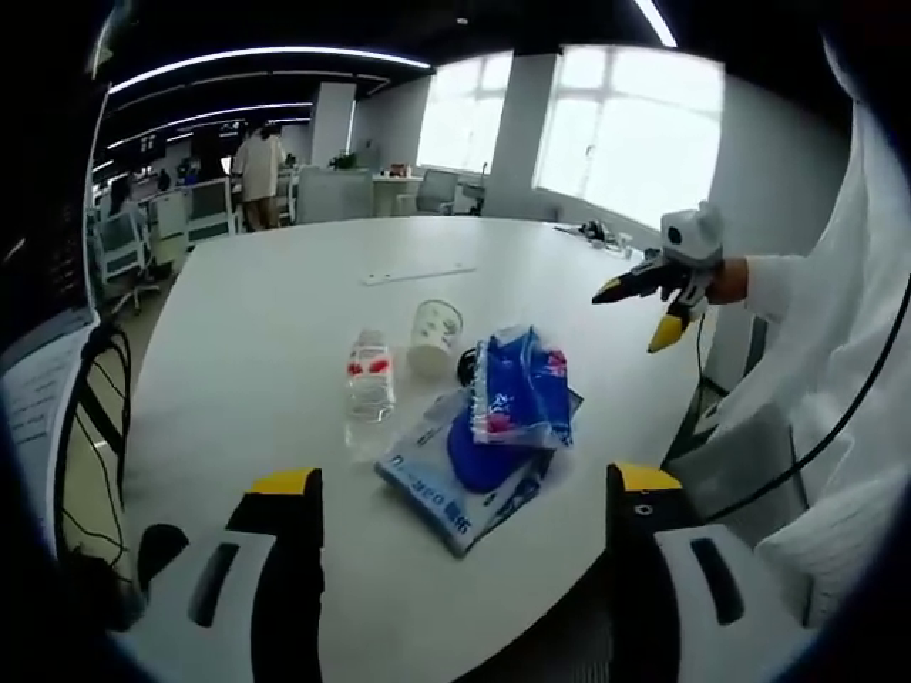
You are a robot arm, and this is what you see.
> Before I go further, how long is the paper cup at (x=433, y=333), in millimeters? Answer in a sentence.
A ruler laid along the paper cup at (x=433, y=333) would read about 104 millimeters.
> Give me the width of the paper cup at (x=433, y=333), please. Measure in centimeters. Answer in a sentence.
For the paper cup at (x=433, y=333), the width is 5.9 centimeters.
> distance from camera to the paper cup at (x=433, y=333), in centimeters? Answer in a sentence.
The camera sees the paper cup at (x=433, y=333) at a depth of 35.7 centimeters.
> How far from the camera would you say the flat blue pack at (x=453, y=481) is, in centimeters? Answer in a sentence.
The flat blue pack at (x=453, y=481) sits 24.4 centimeters from the camera.
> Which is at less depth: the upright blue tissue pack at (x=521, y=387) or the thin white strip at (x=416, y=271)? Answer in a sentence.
Of the two, the upright blue tissue pack at (x=521, y=387) and the thin white strip at (x=416, y=271), the one nearest the camera is the upright blue tissue pack.
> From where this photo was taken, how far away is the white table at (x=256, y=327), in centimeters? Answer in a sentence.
Relative to the camera, the white table at (x=256, y=327) sits at a depth of 39.0 centimeters.
